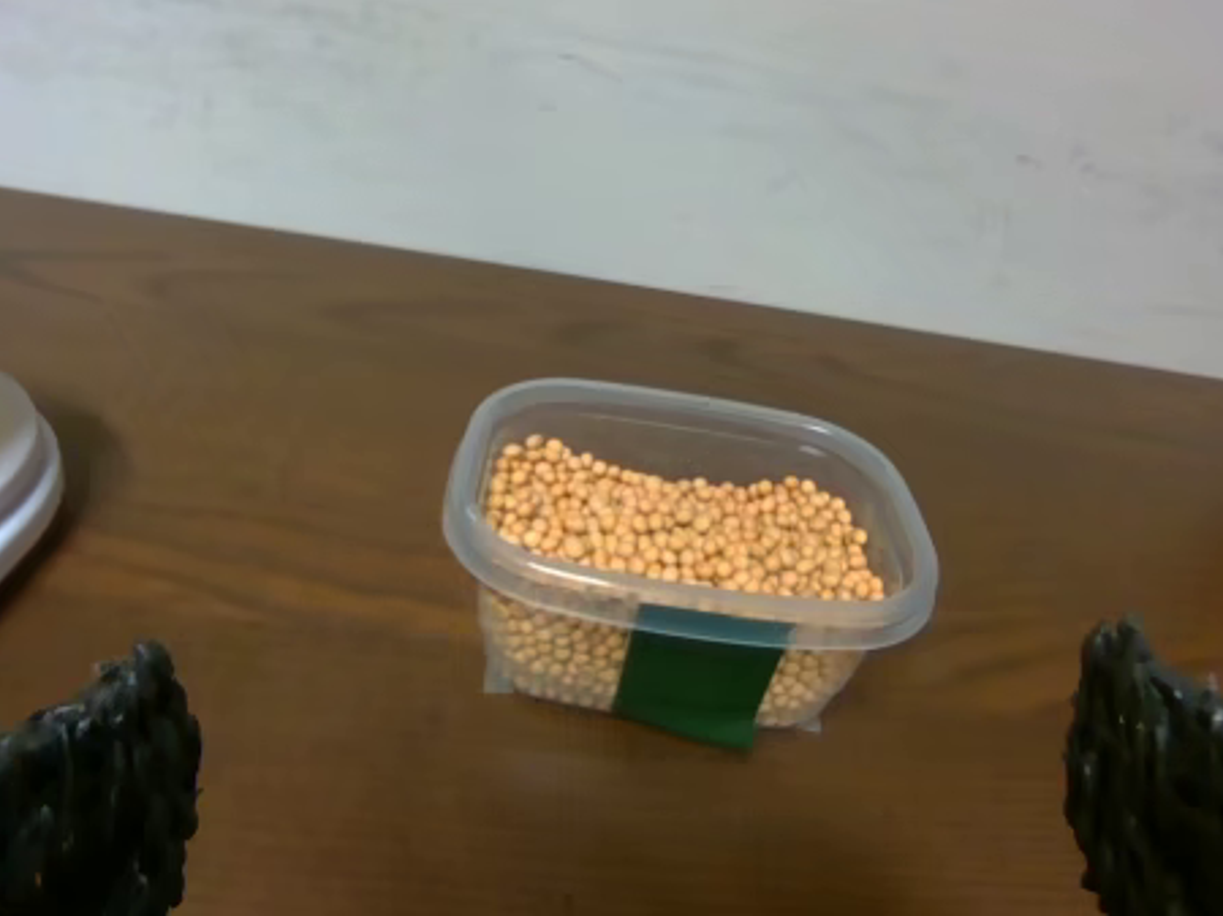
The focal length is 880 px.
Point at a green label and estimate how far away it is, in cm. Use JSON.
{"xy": [691, 686], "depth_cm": 27.8}
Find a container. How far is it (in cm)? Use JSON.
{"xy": [558, 604], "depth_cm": 25.2}
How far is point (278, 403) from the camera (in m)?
0.429
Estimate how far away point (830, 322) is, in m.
0.623
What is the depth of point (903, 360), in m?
0.590
